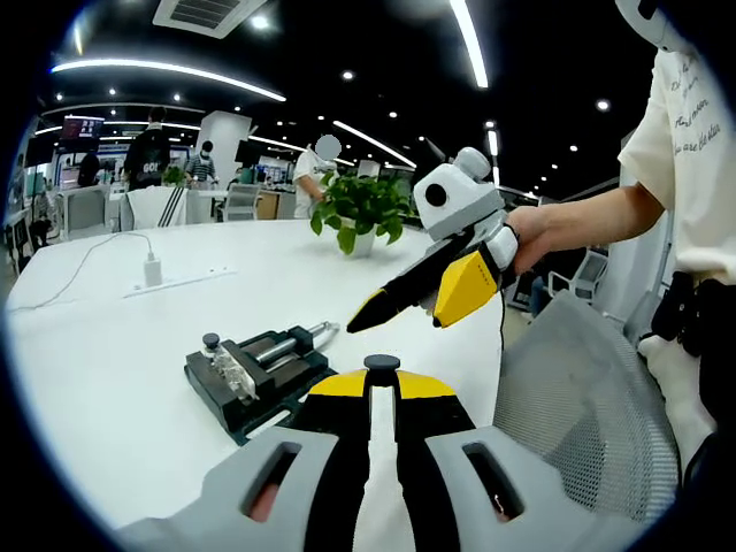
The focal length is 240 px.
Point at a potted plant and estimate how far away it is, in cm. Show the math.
Pixel: (361, 206)
Endpoints: (314, 212), (401, 218)
Size in pixels = sqrt((401 - 314)^2 + (218 - 212)^2) = 87 px
Real size: about 28.7 cm
Depth = focal length * real size / size in pixels = 240 * 28.7 / 87 = 79.2 cm
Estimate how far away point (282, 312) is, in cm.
39.0
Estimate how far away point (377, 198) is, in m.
0.748
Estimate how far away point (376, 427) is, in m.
0.207
